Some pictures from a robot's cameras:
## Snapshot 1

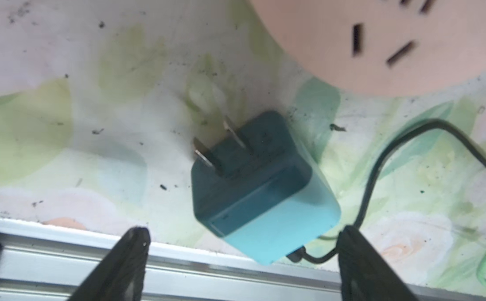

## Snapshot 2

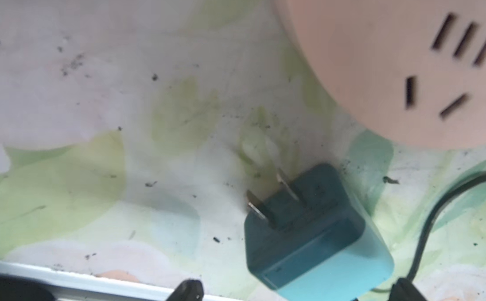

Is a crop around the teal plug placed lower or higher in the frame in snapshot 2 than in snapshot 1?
lower

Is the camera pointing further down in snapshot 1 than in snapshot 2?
yes

